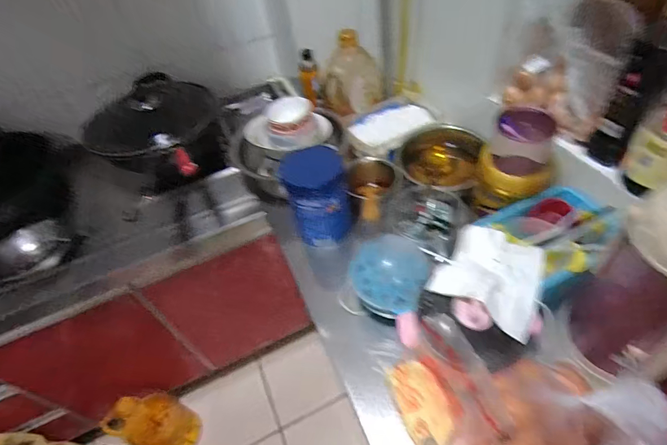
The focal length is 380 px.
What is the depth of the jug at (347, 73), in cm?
99.6
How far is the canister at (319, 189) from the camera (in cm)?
81.2
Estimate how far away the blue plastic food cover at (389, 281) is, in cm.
70.7
